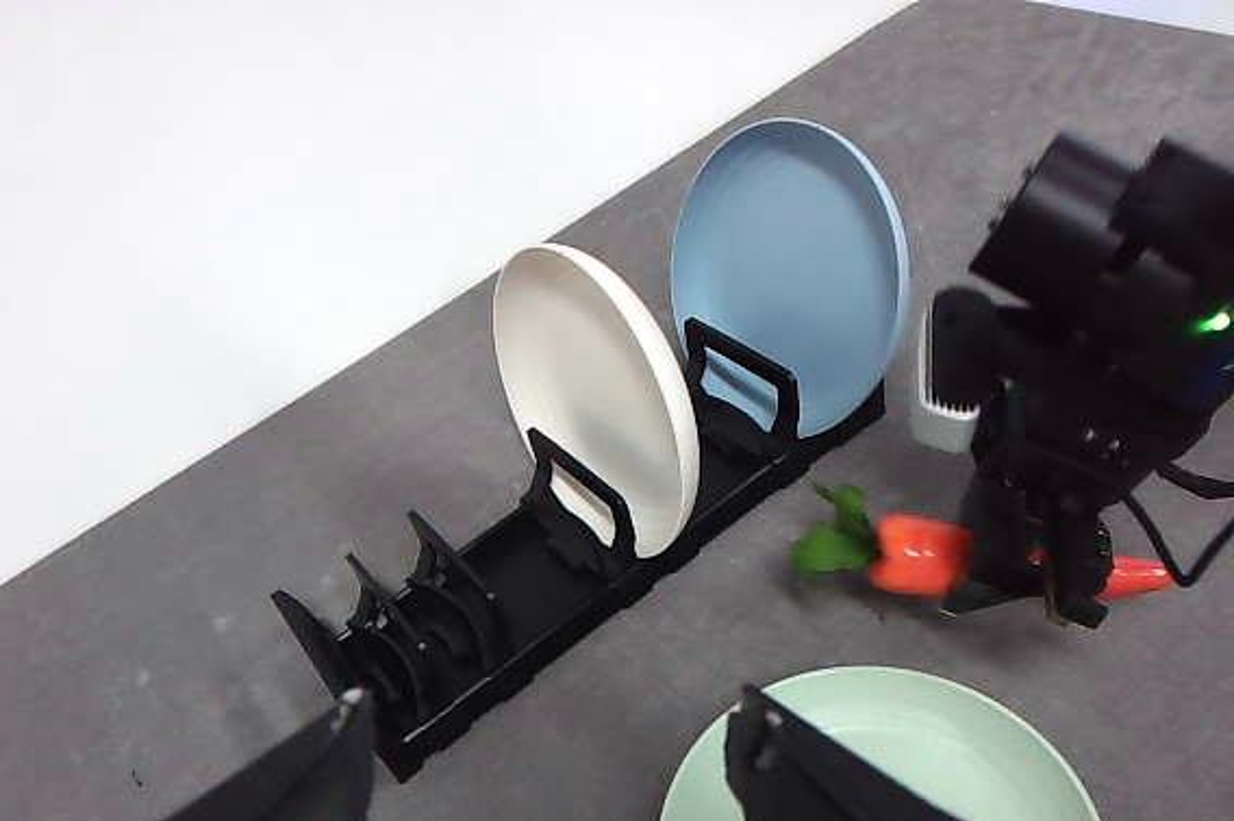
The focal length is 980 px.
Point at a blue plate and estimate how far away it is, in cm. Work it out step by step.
Location: (787, 259)
Edge pixels: (738, 339), (874, 169)
Span in pixels = √((874 - 738)² + (339 - 169)²) = 218 px
Physical span ≈ 14.4 cm
Distance = focal length × physical span / span in pixels = 980 × 14.4 / 218 = 64.7 cm
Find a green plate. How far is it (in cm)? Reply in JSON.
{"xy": [926, 728], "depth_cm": 50.9}
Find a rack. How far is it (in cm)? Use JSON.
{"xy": [483, 613], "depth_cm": 63.1}
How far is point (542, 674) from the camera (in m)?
0.615
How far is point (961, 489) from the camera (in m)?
0.619
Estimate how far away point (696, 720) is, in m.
0.564
